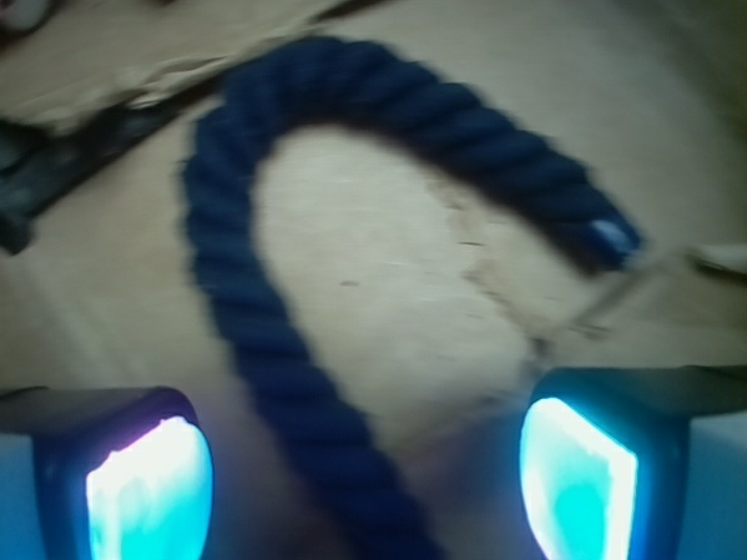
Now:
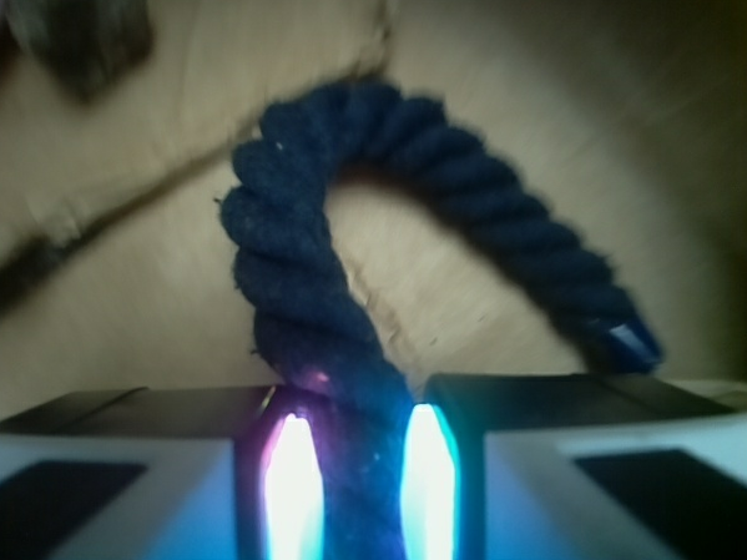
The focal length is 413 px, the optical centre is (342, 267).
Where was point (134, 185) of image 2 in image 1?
[213, 66]
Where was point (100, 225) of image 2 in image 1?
[178, 104]
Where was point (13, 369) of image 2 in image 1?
[87, 236]
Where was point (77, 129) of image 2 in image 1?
[158, 21]
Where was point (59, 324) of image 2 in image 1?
[134, 195]
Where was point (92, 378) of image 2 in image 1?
[164, 245]
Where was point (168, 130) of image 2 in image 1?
[242, 25]
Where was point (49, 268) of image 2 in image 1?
[128, 143]
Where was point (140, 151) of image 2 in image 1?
[216, 42]
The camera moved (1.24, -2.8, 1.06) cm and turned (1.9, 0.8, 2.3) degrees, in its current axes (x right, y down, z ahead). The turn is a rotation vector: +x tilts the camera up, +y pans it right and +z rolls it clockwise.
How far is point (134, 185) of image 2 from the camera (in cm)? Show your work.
In image 1: (213, 66)
Lens distortion: small
Corrected for the turn = (213, 66) rotated by (-1.9, -0.8, -2.3) degrees = (201, 87)
Shift in y = 87 − 185 = -98 px
Pixels from centre = 87 − 267 = -180 px
Depth = (focal length × move down − pixels from centre × move ahead) / shift = (413 × (-2.8) − (-180) × 1.06) / (-98) = (-1156.4 − (-190.8)) / (-98) = -965.6 / (-98) = 9.9 cm
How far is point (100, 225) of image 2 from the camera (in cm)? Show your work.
In image 1: (178, 104)
Lens distortion: small
Corrected for the turn = (178, 104) rotated by (-1.9, -0.8, -2.3) degrees = (167, 125)
Shift in y = 125 − 225 = -100 px
Pixels from centre = 125 − 267 = -142 px
Depth = (focal length × move down − pixels from centre × move ahead) / shift = (413 × (-2.8) − (-142) × 1.06) / (-100) = (-1156.4 − (-150.52)) / (-100) = -1005.88 / (-100) = 10.1 cm
